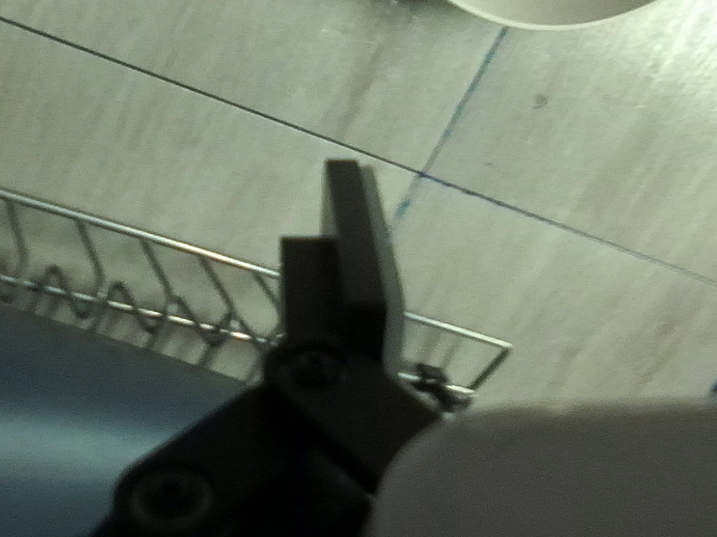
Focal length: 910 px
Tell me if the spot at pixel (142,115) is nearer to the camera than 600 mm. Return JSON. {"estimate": true}
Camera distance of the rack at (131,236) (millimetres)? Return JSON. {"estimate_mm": 343}
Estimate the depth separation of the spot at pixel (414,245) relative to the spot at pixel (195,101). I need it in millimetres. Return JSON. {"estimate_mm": 89}
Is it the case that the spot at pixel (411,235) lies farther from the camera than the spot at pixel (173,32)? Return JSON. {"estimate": true}
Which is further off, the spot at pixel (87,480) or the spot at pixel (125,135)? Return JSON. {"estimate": "spot at pixel (125,135)"}
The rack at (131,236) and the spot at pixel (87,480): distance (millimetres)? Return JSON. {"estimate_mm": 102}
